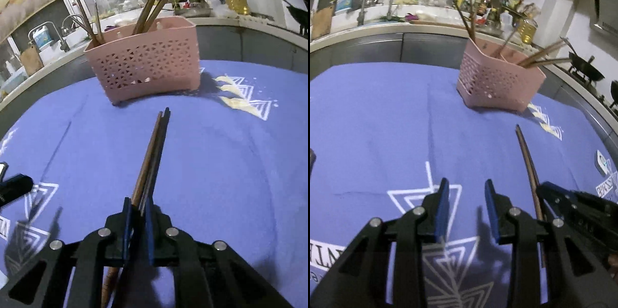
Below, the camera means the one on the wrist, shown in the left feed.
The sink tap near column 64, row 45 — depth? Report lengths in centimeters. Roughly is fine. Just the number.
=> 77
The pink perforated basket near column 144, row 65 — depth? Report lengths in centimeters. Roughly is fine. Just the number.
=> 20
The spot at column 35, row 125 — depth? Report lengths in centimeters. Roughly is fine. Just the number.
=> 31
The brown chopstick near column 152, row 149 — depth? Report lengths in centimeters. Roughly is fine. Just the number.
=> 16
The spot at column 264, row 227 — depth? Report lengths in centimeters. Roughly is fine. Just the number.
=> 9
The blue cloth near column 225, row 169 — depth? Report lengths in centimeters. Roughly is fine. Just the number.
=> 14
